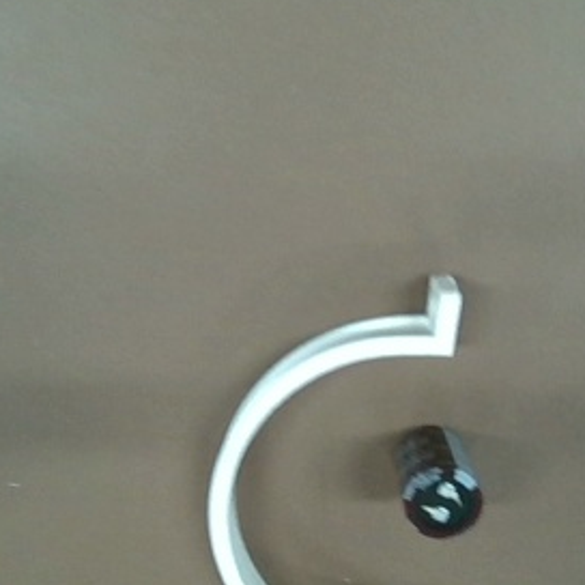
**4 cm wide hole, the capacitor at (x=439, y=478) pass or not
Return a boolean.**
true

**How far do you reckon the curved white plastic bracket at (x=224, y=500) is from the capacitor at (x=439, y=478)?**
8.8 cm

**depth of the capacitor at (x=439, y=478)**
30.9 cm

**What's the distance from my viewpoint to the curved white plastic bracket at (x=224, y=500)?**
33.8 cm

